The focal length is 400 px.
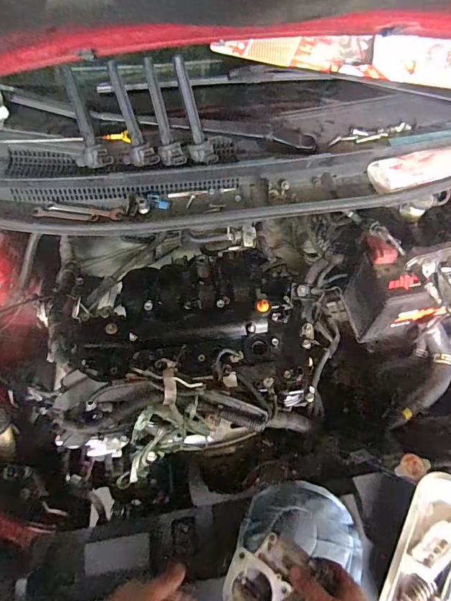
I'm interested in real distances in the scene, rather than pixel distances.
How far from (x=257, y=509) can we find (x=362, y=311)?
18.21 inches

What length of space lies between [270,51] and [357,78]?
177 millimetres

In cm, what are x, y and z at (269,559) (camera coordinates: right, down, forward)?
(5.6, 32.9, 52.6)

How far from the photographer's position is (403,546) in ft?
1.993

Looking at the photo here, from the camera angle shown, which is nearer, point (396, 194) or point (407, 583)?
point (407, 583)

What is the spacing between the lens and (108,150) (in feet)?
2.407

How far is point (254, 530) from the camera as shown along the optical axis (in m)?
0.645

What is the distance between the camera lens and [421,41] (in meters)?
0.784

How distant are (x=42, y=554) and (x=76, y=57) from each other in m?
0.786

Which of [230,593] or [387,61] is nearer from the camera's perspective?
[230,593]

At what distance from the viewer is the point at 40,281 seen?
91.1 centimetres

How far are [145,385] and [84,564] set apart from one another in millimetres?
290

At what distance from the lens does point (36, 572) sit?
2.073 ft

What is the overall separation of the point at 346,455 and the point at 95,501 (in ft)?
1.563

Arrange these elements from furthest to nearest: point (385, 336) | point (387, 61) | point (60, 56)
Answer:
point (385, 336)
point (387, 61)
point (60, 56)

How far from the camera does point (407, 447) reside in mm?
748

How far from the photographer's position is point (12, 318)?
0.863m

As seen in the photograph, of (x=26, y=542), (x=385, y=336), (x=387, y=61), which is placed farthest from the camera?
(x=385, y=336)

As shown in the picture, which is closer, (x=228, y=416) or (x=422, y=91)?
(x=228, y=416)

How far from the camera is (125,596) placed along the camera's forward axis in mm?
485

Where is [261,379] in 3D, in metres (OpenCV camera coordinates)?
(0.066, 0.143, 0.737)

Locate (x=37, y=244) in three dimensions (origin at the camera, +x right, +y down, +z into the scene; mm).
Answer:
(-406, -122, 858)

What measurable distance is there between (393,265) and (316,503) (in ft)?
1.469
